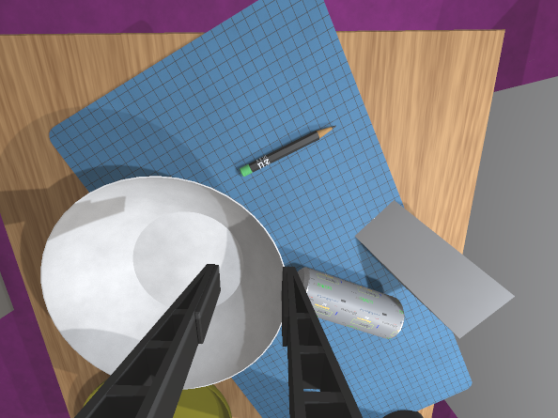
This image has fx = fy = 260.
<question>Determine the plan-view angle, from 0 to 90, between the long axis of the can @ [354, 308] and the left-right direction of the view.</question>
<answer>22 degrees</answer>
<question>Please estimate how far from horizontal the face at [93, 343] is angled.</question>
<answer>70 degrees</answer>
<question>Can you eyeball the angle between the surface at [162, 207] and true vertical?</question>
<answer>44 degrees</answer>
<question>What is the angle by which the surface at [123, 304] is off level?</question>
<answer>49 degrees</answer>
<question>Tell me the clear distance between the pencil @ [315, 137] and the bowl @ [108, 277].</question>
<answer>42 millimetres</answer>
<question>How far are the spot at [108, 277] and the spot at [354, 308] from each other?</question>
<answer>286 millimetres</answer>
